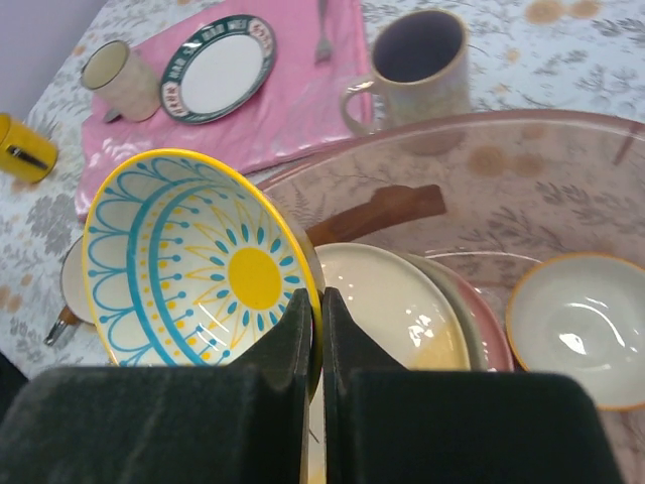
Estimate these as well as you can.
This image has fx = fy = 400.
Q1. how far away is the surface at (350, 263) from the camera in this shot
Round it. Don't use digits.
A1. Thirty-four centimetres

Q2. Need depth of the surface at (223, 207) from the camera. Round it. Don't use digits.
A2. Seventeen centimetres

Q3. Work out how far the surface at (92, 147) is from the camera's viewpoint. Round it. Don't use digits.
A3. Sixty-three centimetres

